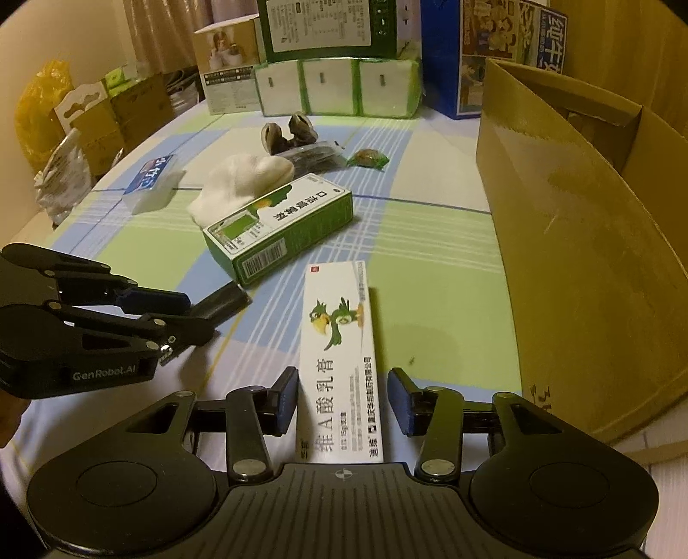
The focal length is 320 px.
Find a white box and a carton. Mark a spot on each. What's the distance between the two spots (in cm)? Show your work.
White box: at (339, 366), depth ≈ 13.8 cm
Carton: at (580, 257), depth ≈ 10.7 cm
Offset in the image plane ≈ 11.0 cm
Depth offset = 13.8 - 10.7 = 3.1 cm
Total distance = √(offset in the image plane² + depth offset²) = √(11.0² + 3.1²) = 11.4 cm
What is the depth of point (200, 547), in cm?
3.5
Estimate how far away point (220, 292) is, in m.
0.218
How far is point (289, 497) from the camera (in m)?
0.050
